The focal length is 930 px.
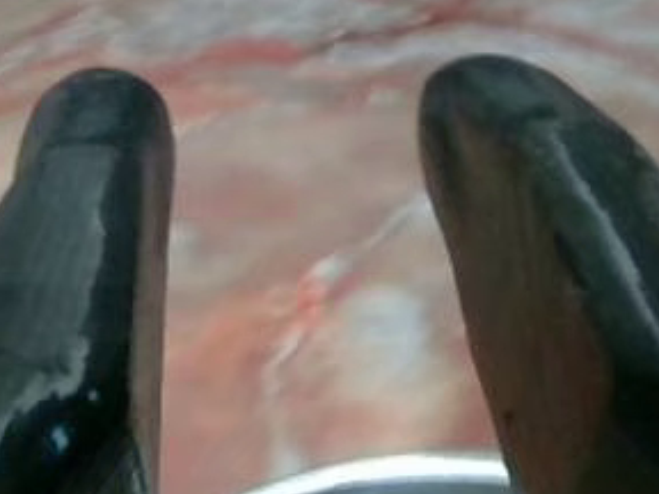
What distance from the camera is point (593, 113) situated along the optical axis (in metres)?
0.085

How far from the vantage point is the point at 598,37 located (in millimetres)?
508

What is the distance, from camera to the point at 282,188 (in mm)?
378

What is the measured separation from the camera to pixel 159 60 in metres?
0.500

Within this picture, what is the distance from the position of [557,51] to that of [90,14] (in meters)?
0.291

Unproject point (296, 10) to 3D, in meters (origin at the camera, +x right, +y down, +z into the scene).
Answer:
(-0.022, -0.147, 0.563)

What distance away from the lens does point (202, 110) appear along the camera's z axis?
44.4cm

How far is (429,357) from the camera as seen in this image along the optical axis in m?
0.292

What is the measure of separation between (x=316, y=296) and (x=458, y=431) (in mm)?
73

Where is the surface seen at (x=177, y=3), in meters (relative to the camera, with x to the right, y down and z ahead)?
(-0.101, -0.159, 0.583)

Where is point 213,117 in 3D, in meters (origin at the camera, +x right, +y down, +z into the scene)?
(-0.057, -0.062, 0.436)

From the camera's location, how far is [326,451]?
0.260m

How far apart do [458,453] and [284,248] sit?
0.111 metres

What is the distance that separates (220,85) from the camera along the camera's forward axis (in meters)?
0.469

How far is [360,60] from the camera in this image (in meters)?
0.488

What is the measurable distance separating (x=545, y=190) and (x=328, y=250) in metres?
0.266
